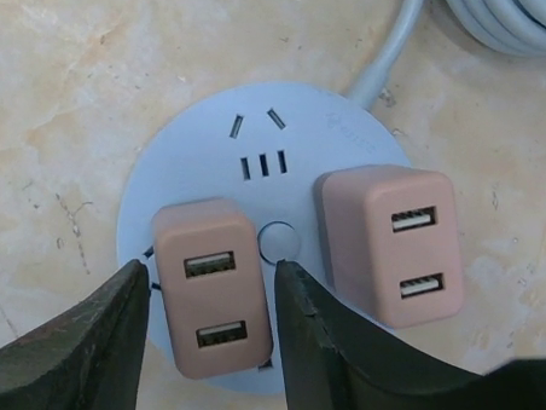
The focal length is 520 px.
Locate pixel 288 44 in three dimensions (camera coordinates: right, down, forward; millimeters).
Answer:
(5, -61, 199)

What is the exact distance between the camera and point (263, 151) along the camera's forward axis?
172mm

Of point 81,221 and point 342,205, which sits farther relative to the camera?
point 81,221

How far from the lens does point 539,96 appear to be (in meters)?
0.23

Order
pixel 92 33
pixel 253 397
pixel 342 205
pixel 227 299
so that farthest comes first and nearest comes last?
pixel 253 397 → pixel 92 33 → pixel 342 205 → pixel 227 299

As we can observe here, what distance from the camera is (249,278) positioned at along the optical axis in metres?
0.13

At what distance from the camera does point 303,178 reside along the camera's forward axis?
17.6 centimetres

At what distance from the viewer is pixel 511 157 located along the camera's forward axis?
0.23 meters

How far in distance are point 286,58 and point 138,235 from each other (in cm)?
8.7

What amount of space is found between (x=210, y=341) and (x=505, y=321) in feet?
0.52

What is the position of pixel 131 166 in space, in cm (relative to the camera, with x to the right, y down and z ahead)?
(-5.3, -1.4, 19.1)

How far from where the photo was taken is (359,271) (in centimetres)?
14.7

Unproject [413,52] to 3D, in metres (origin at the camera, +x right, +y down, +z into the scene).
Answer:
(0.055, -0.060, 0.211)

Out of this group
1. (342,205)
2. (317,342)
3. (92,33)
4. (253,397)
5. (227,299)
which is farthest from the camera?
(253,397)

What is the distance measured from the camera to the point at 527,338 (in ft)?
0.78

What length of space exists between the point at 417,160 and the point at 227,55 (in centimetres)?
8.7

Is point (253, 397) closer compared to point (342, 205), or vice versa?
point (342, 205)

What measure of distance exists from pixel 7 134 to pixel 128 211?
55mm

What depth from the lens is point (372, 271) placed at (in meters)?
0.14

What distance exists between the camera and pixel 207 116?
0.550 feet

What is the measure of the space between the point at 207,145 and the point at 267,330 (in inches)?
2.59

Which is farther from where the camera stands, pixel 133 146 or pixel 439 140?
pixel 439 140
